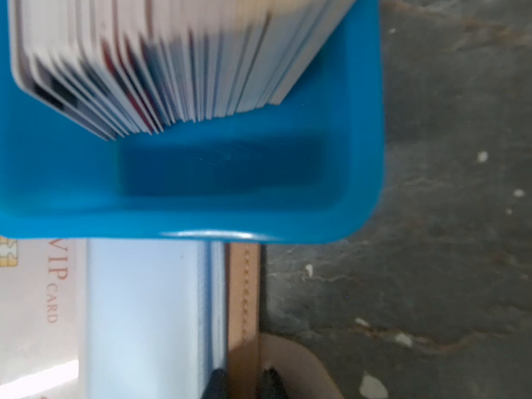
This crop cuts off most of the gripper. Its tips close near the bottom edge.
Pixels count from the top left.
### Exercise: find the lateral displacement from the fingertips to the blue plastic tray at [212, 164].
I'd say 0.013 meters left.

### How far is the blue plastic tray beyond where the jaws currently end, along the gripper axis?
I'd say 0.034 meters.

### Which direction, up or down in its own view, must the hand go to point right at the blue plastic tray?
The answer is up.

